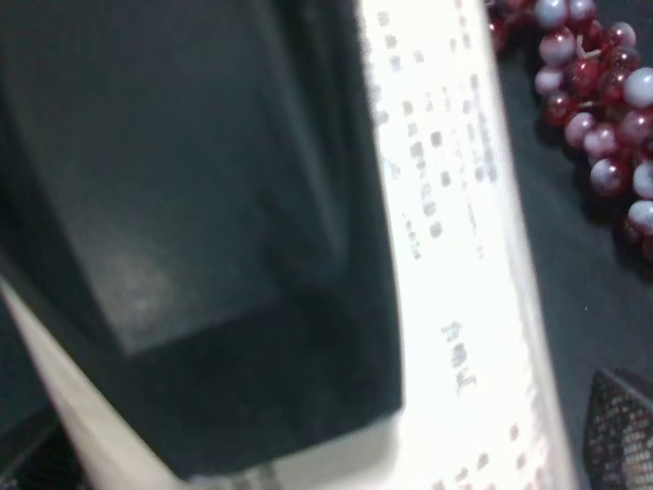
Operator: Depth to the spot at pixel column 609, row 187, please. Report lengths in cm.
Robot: 32.2 centimeters
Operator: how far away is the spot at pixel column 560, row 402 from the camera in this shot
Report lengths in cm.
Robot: 31.8 centimeters
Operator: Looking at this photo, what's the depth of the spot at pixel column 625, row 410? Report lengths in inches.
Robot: 4.2 inches
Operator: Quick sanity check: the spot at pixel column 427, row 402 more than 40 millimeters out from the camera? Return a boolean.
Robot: true
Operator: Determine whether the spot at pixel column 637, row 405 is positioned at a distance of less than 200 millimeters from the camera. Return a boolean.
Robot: true
